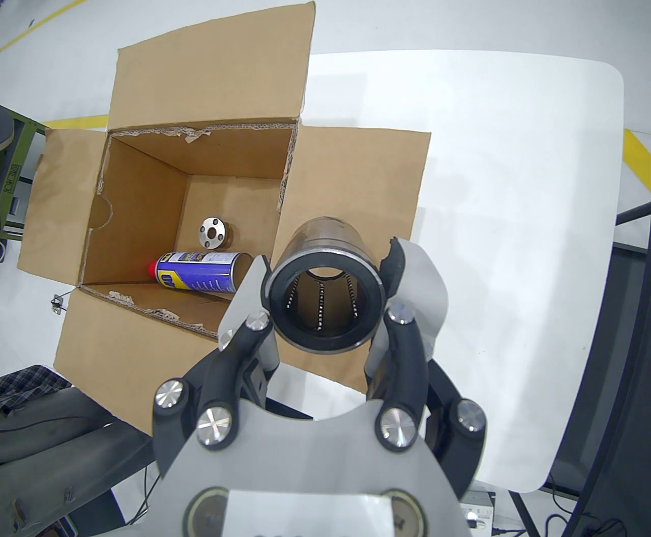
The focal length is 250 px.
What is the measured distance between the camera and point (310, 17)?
224 mm

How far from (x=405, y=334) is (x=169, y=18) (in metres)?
2.379

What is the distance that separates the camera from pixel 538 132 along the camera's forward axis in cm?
30.1

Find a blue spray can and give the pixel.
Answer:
[200,272]

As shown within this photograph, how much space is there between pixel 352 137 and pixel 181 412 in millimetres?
222

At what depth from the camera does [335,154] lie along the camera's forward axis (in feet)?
0.712

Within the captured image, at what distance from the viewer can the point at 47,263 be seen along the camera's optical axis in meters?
0.335

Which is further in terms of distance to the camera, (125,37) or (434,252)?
(125,37)

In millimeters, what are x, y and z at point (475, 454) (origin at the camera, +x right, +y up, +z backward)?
(42, -51, -60)

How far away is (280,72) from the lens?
236mm

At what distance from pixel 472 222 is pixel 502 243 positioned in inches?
1.83

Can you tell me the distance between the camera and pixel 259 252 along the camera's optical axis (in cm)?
41.6

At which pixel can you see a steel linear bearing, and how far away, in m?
(326,299), 0.129 m

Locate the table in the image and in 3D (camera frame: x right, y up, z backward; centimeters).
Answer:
(509, 151), at (26.4, 15.0, -31.2)

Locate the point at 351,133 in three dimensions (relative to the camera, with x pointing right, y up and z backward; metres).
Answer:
(0.030, 0.114, -0.213)

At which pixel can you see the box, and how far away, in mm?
[146, 168], 392 mm

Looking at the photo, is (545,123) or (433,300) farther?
(545,123)

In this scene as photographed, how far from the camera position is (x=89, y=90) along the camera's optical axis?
168.5cm

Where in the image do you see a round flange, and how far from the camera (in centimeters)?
(213, 232), 43.0 centimeters

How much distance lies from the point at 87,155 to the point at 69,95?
2552 mm

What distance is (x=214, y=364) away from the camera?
74 millimetres

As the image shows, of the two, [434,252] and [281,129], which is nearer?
[281,129]
